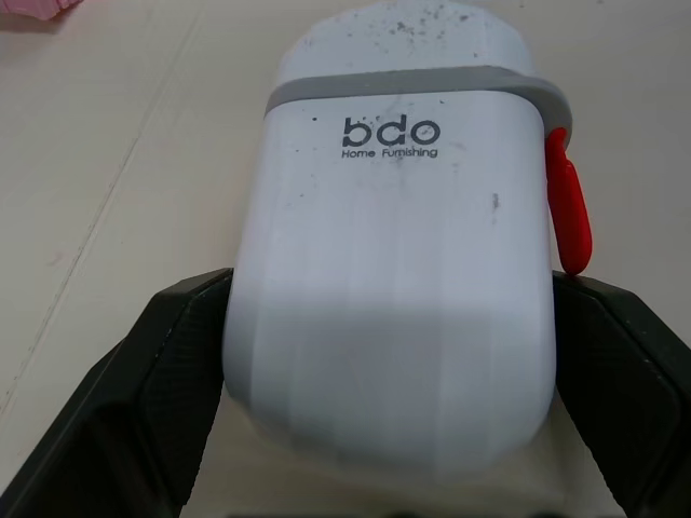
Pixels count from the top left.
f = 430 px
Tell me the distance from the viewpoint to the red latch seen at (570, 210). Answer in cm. 9 cm.
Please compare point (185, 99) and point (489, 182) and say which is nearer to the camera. Point (489, 182).
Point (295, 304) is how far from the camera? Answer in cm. 7 cm.
